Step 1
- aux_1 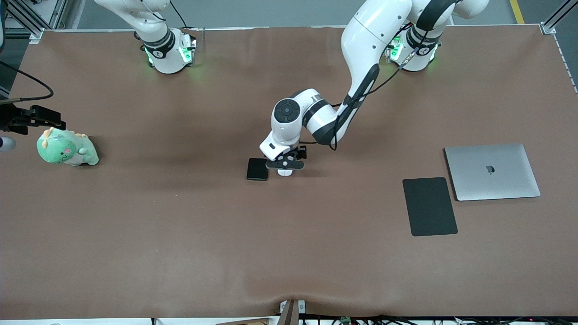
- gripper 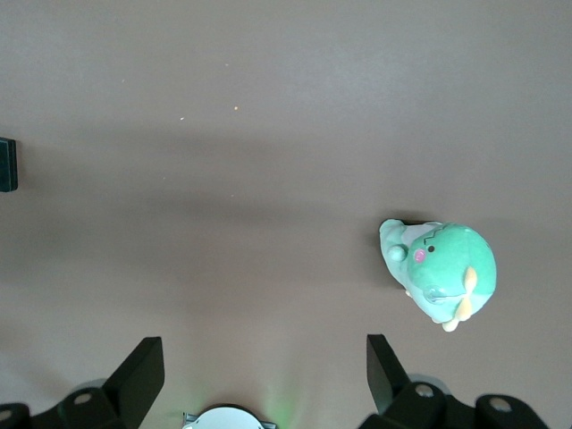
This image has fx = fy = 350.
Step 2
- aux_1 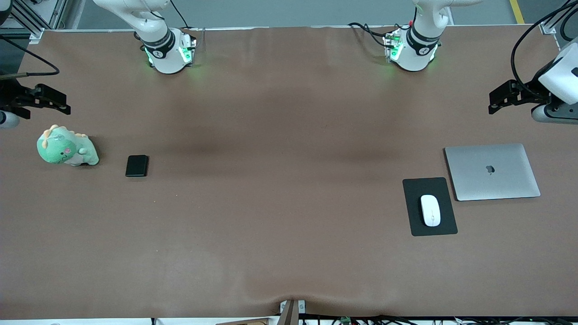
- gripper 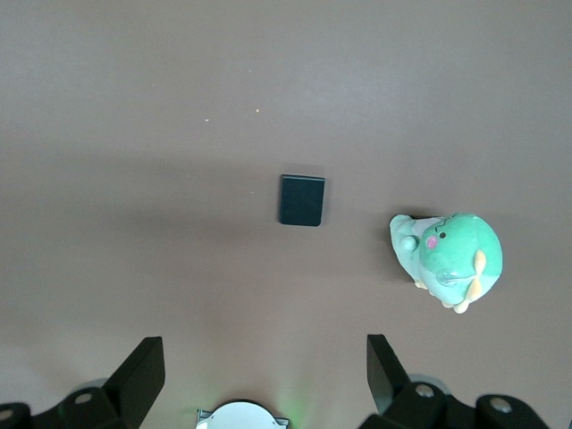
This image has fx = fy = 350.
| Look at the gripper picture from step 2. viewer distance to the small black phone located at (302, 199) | 0.581 m |
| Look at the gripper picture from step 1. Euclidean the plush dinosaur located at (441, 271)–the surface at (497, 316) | 0.307 m |
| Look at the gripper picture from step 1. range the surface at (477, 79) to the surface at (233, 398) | 0.698 m |
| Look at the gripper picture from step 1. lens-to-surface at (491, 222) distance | 0.554 m |
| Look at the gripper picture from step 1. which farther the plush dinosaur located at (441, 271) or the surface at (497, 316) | The surface at (497, 316) |
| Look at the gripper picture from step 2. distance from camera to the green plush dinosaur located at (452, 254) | 0.436 m |
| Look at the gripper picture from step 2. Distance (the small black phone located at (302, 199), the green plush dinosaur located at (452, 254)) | 0.246 m |
